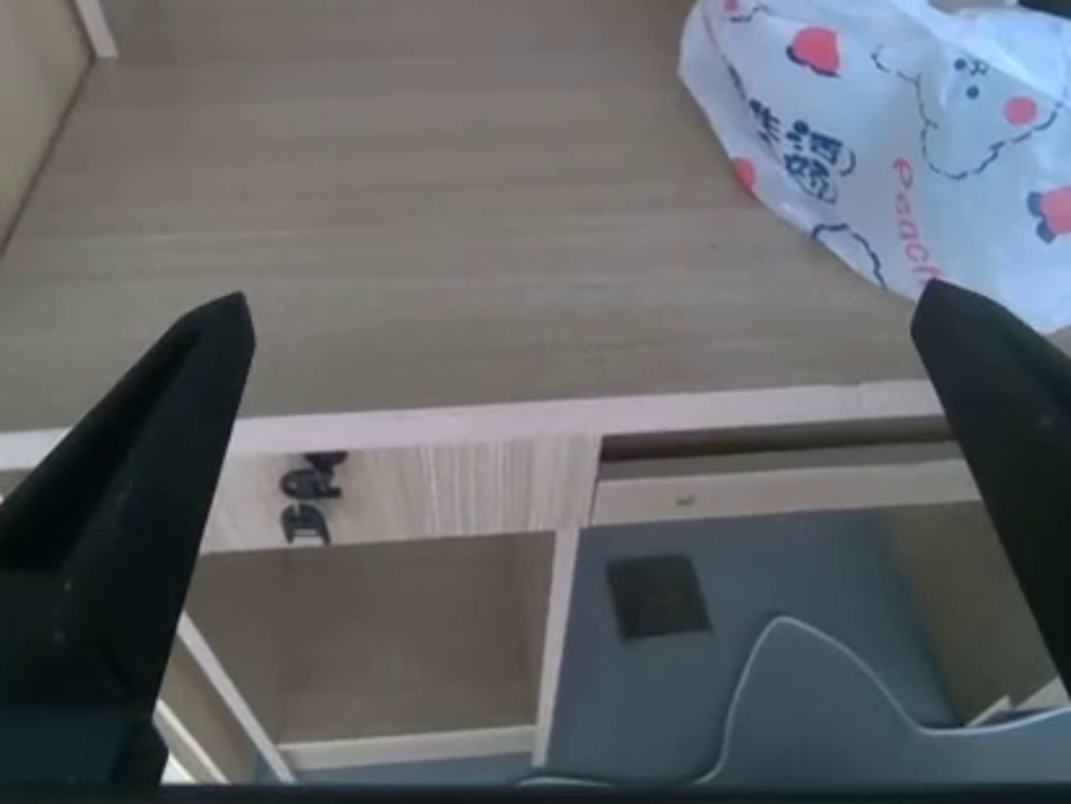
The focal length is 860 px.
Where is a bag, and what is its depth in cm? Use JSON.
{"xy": [999, 156], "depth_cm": 33.2}
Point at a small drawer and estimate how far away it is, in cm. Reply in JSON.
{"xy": [504, 488], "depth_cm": 44.6}
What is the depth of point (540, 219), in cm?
45.4
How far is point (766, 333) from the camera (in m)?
0.41
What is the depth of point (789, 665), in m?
0.93
